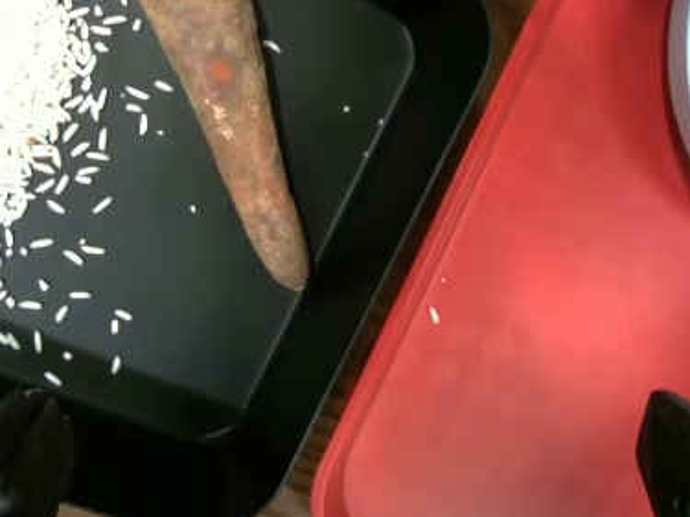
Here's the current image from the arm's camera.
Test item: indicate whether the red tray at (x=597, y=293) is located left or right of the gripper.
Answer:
right
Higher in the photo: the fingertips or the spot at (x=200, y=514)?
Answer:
the fingertips
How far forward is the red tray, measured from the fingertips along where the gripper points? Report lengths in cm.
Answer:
13.4 cm
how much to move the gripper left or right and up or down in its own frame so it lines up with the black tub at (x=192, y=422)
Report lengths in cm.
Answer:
5.6 cm to the left and 8.6 cm down
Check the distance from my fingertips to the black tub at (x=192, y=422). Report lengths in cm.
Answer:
13.3 cm
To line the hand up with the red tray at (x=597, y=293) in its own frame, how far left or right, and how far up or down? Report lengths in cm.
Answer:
10.0 cm to the right and 6.5 cm down
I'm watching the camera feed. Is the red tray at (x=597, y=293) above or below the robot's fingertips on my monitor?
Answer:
above
